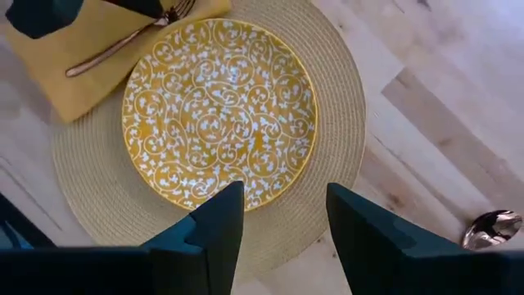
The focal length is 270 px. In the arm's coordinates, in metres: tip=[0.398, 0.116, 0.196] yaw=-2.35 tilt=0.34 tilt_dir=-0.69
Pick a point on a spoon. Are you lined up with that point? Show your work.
Spoon: at (491, 229)
Spot straight below the gripper: (275, 161)
Gap right in the image ≈ 0.262 m
Gap up in the image ≈ -0.083 m
Image right, in the arm's axes = (cos(yaw), sin(yaw)) = (cos(-2.35), sin(-2.35)) = (-0.703, -0.711)
Image up, in the arm's axes = (-sin(yaw), cos(yaw)) = (0.711, -0.703)
Move = gap right * image right + gap up * image up = 0.262 * (-0.703, -0.711) + (-0.083) * (0.711, -0.703) = (-0.243, -0.128) m
Goal = tip + move = (0.398, 0.116) + (-0.243, -0.128) = (0.155, -0.012) m
Length of the move = sqrt((-0.243)^2 + (-0.128)^2) = 0.275 m
Lined up (within 0.02 m)? 0.275 >= 0.02, so no
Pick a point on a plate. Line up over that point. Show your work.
Plate: at (221, 115)
Spot straight below the gripper: (275, 161)
Gap right in the image ≈ -0.065 m
Gap up in the image ≈ 0.055 m
Image right, in the arm's axes = (cos(yaw), sin(yaw)) = (cos(-2.35), sin(-2.35)) = (-0.703, -0.711)
Image up, in the arm's axes = (-sin(yaw), cos(yaw)) = (0.711, -0.703)
Move = gap right * image right + gap up * image up = -0.065 * (-0.703, -0.711) + 0.055 * (0.711, -0.703) = (0.085, 0.008) m
Goal = tip + move = (0.398, 0.116) + (0.085, 0.008) = (0.483, 0.124) m
Length of the move = sqrt(0.085^2 + 0.008^2) = 0.085 m
Lined up to begin with (within 0.02 m)? 0.085 >= 0.02, so no
